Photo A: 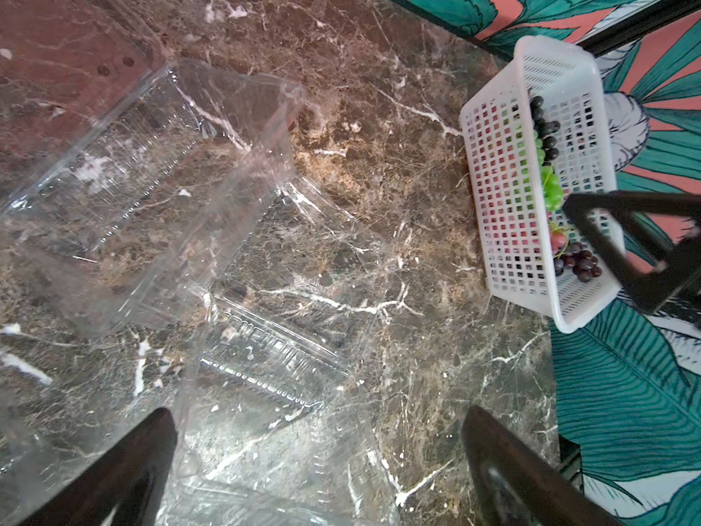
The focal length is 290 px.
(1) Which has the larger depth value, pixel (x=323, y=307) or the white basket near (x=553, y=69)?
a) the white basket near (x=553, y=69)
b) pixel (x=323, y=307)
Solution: a) the white basket near (x=553, y=69)
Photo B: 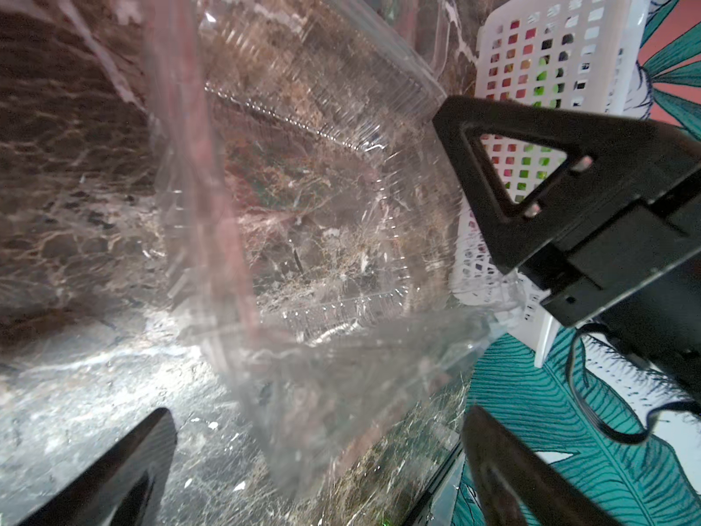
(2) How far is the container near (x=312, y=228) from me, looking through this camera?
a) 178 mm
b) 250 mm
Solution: a) 178 mm
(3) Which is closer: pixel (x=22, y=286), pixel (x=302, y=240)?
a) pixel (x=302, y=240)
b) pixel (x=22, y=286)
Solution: b) pixel (x=22, y=286)
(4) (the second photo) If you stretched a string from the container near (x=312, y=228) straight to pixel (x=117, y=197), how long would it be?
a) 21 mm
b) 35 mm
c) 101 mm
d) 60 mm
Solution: c) 101 mm
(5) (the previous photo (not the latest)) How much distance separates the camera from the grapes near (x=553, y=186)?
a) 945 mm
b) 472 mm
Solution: b) 472 mm
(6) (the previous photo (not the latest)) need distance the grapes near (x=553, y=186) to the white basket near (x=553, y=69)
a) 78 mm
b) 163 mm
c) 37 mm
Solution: b) 163 mm
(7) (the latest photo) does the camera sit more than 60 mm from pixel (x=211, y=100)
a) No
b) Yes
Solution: b) Yes
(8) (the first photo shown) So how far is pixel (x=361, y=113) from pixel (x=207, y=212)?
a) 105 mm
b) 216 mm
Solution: b) 216 mm
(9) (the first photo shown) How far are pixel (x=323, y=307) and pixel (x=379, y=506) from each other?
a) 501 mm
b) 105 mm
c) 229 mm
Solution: c) 229 mm
